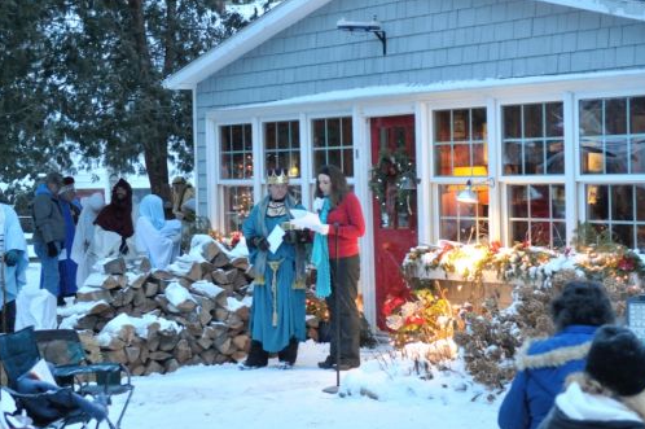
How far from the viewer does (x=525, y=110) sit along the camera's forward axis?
1027 centimetres

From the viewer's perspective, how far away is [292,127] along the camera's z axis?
12.9m

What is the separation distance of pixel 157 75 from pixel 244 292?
945cm

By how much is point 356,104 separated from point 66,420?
18.3ft

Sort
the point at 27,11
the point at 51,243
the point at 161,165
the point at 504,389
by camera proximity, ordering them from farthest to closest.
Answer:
the point at 161,165, the point at 27,11, the point at 51,243, the point at 504,389

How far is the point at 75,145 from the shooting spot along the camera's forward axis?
20274 mm

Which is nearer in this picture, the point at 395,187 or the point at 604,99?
the point at 604,99

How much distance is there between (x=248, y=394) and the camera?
31.5 ft

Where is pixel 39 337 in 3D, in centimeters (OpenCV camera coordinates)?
(-181, 79, 814)

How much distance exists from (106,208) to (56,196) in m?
1.34

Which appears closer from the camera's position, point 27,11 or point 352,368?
point 352,368

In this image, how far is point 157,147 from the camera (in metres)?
20.3

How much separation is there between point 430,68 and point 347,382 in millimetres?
3179

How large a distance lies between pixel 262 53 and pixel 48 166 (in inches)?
263

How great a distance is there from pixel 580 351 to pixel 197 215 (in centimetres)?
1013

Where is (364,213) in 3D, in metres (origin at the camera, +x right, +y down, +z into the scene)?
(0.39, -0.01, 11.87)

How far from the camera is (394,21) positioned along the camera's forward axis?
11.5 metres

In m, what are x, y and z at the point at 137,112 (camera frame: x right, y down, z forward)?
(-2.86, -1.59, 19.67)

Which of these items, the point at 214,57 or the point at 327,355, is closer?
the point at 327,355

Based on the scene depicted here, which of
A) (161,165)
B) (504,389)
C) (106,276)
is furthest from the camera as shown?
(161,165)

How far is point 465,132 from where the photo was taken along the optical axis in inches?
427

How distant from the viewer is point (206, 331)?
1106 centimetres

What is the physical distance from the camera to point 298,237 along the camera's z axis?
10652mm
